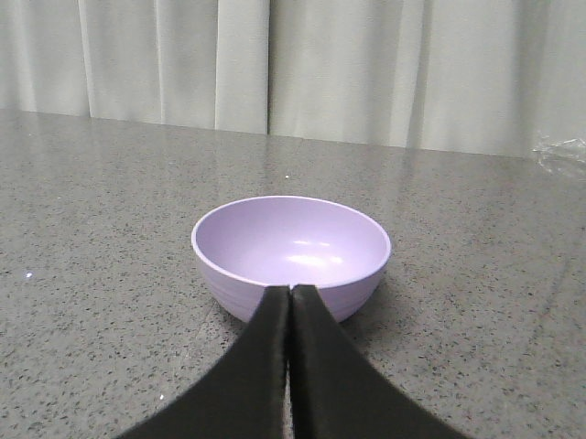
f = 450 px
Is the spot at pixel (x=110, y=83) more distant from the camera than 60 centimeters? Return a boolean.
True

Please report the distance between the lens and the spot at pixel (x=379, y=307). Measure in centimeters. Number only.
33

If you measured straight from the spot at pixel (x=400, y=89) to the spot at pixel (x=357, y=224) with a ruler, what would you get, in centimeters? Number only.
46

